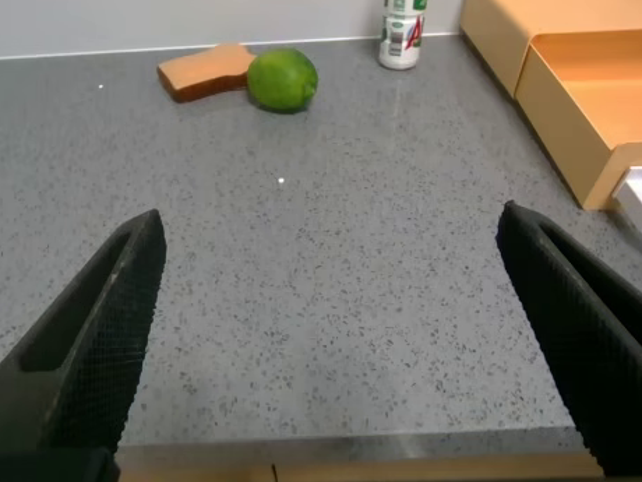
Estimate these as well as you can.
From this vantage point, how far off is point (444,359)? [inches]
The depth is 11.4 in.
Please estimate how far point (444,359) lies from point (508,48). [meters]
Around 0.381 m.
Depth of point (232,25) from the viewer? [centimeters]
Around 60.9 cm.
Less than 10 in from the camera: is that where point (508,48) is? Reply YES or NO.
NO
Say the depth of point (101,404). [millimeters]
Estimated at 77 mm.
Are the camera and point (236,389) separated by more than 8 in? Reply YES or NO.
YES
